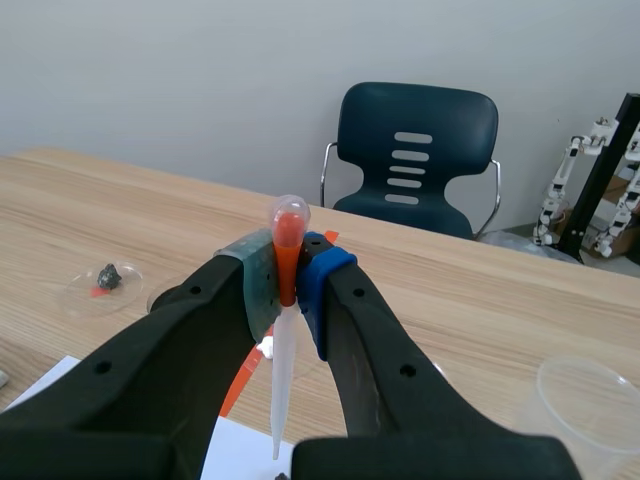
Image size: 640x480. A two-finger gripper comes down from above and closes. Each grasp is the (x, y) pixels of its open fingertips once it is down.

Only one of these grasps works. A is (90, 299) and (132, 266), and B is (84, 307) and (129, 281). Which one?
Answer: A

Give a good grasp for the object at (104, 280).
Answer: [[95, 290], [122, 272]]

